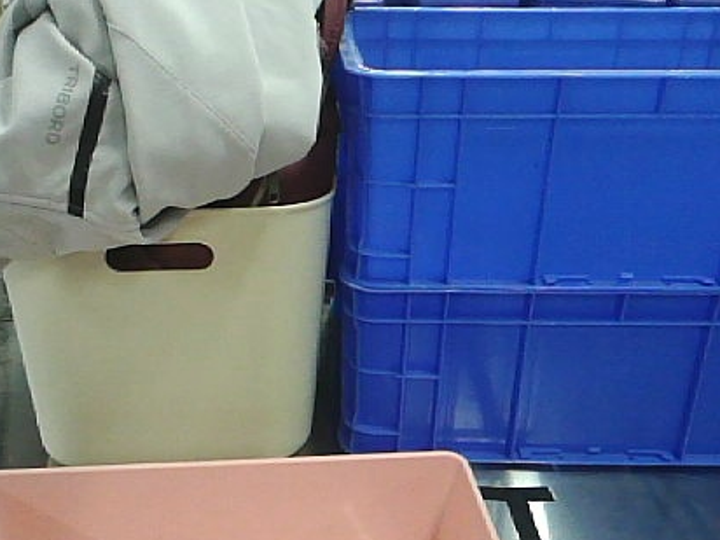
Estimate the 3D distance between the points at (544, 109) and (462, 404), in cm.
24.0
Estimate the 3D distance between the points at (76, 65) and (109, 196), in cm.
7.6
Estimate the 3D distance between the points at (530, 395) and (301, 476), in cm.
23.0
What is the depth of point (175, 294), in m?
0.632
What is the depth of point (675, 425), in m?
0.709
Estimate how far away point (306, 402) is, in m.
0.701
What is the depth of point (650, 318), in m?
0.663
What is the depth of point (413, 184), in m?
0.612
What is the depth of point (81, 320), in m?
0.634
